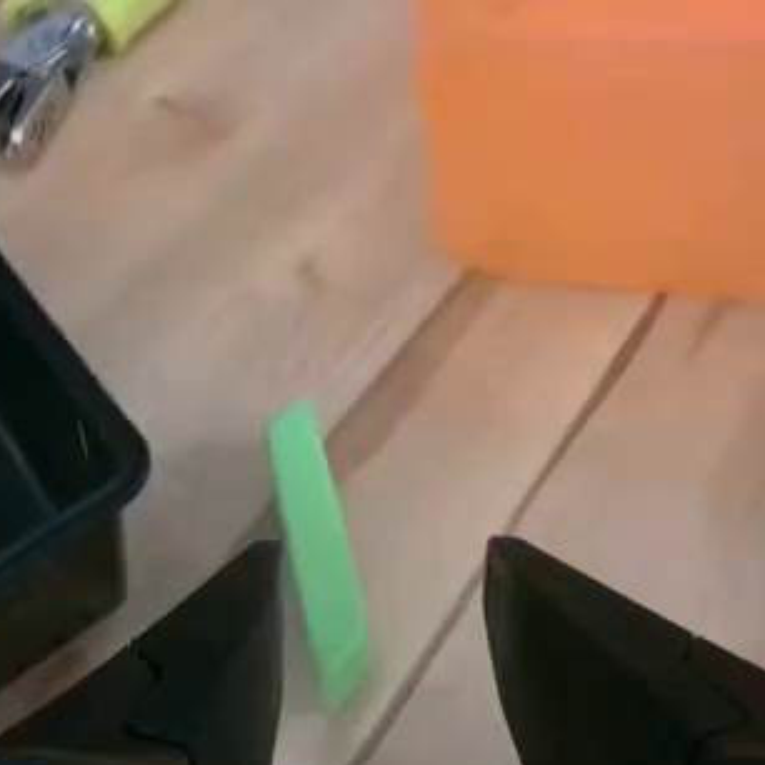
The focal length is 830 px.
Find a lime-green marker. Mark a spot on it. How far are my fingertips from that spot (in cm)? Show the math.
Where the fingertips would meet: pixel (406, 589), depth ≈ 10.9 cm
Lime-green marker: pixel (321, 581), depth ≈ 14.1 cm
Ahead = object depth - fingertip depth = 14.1 - 10.9 = 3.2 cm
Right of the fingertips ≈ -1.1 cm
Down from the fingertips ≈ 0.4 cm
Straight-line distance = sqrt(ahead^2 + right^2 + down^2) = sqrt(3.2^2 + (-1.1)^2 + 0.4^2) = 3.4 cm
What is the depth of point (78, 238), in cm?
22.6
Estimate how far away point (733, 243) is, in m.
0.185
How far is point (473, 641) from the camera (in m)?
0.156
